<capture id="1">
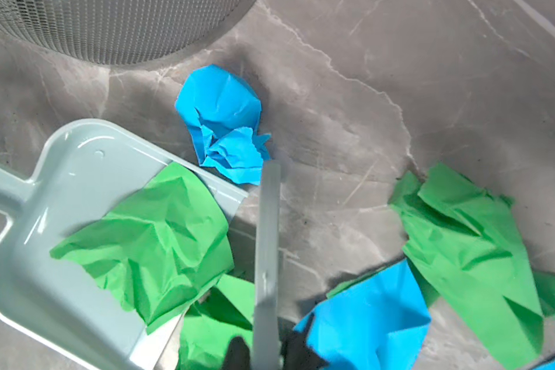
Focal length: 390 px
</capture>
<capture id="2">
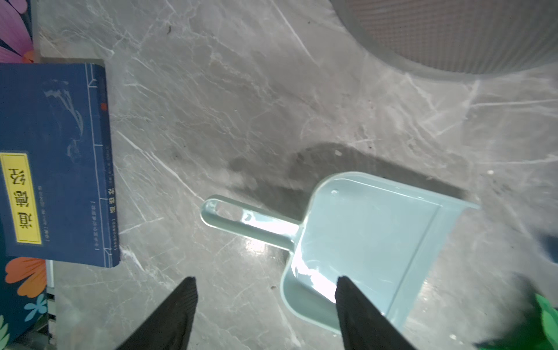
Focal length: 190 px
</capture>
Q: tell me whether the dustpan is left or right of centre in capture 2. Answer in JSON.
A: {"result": "right"}
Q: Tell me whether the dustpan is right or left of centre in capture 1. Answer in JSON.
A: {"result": "left"}
